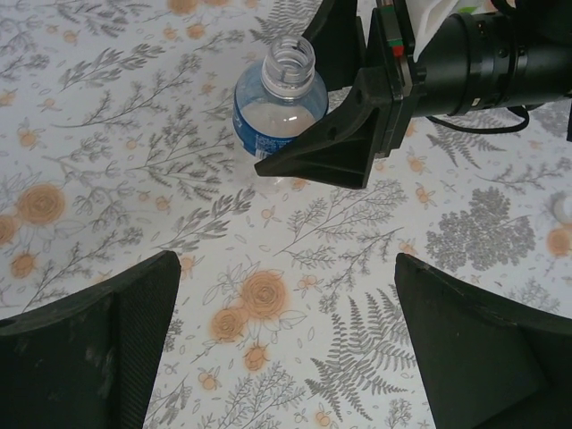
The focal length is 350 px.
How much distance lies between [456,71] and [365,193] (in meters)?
0.181

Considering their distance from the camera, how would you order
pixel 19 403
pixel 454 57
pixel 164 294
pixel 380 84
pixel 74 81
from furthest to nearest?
pixel 74 81, pixel 454 57, pixel 380 84, pixel 164 294, pixel 19 403

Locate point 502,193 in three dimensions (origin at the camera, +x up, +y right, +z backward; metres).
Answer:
(0.024, 0.247, -0.390)

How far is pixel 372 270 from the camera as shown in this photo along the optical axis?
1.147 feet

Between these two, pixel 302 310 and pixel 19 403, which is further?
pixel 302 310

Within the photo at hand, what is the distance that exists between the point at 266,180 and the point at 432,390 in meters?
0.269

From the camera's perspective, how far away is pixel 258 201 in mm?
349

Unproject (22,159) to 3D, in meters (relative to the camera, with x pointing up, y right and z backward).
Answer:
(0.052, -0.244, -0.325)

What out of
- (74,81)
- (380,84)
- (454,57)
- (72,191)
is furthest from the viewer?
(74,81)

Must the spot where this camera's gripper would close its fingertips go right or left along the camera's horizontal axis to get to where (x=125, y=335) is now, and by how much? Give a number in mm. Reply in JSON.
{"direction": "left", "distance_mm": 47}

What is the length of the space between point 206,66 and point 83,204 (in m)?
0.188

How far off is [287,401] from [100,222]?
0.775 feet

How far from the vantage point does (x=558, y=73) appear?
7.71 inches

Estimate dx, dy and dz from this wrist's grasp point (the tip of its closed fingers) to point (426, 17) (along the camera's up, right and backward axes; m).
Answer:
(0.111, 0.066, -0.013)

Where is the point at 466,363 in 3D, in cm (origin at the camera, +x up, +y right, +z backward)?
(-3.7, 4.7, -8.7)

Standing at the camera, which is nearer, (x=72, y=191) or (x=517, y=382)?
(x=517, y=382)

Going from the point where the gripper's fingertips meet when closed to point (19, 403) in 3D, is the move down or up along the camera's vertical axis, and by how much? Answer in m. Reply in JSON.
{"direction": "down", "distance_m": 0.017}

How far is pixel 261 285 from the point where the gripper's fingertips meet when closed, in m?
0.189

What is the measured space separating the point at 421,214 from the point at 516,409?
1.049ft

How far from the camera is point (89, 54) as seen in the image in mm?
357

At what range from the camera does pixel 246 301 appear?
326 millimetres

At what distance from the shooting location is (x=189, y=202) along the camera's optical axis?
33.9 centimetres

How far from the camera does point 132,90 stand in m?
0.355

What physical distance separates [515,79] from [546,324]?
0.178 m

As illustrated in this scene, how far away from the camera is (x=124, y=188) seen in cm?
33.3

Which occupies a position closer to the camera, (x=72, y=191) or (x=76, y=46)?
(x=72, y=191)

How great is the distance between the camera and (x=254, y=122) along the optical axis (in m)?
0.228
